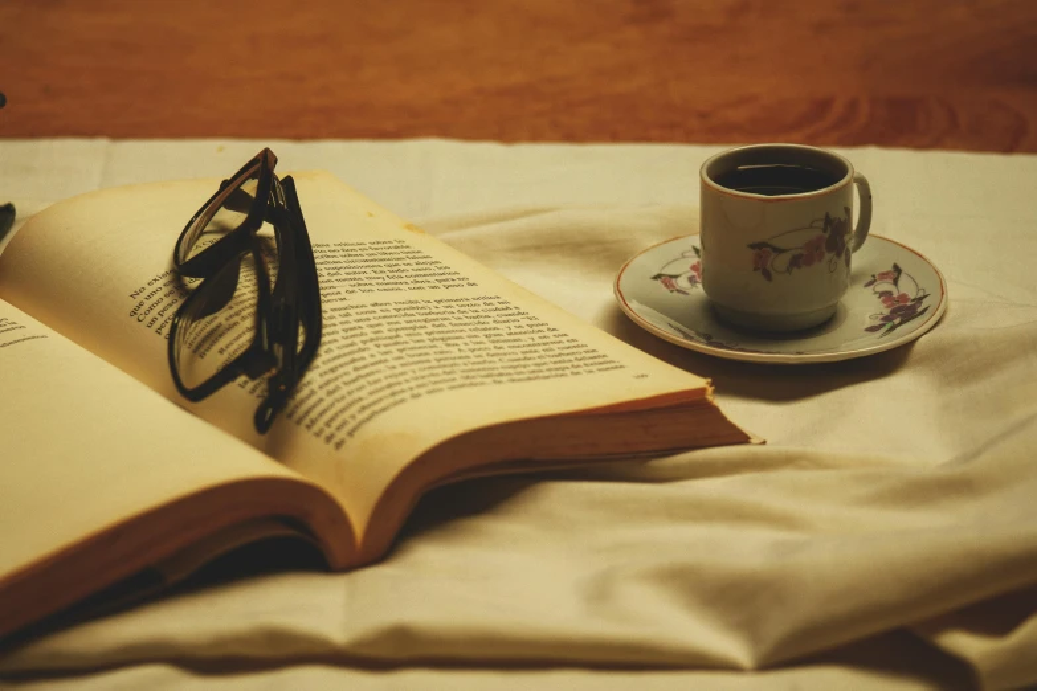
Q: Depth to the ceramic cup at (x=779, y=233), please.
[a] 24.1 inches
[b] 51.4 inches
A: [a]
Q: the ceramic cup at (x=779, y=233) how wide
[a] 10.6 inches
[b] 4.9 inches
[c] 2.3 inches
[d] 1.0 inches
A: [c]
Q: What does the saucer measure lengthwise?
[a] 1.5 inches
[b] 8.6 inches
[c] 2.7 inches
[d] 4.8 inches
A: [d]
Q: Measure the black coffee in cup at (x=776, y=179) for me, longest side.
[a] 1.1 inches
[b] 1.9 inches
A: [b]
